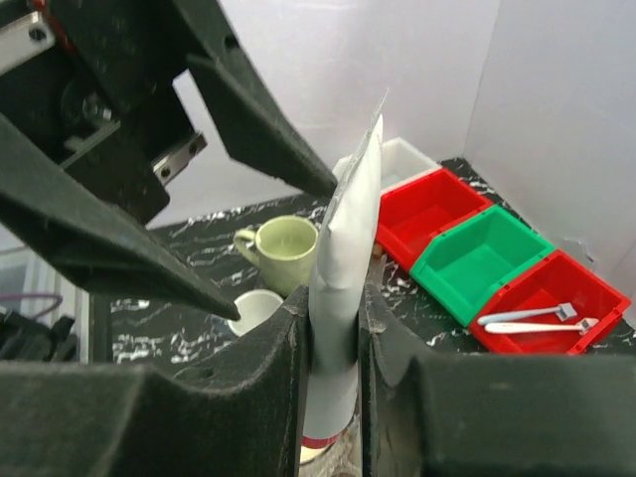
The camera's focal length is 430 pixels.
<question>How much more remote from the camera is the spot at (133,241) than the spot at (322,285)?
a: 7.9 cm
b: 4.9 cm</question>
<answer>b</answer>
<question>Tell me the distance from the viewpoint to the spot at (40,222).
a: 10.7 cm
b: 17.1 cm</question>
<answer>b</answer>
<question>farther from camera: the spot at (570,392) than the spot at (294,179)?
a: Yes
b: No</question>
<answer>b</answer>
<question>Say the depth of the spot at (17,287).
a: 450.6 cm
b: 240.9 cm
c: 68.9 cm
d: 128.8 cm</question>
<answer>c</answer>
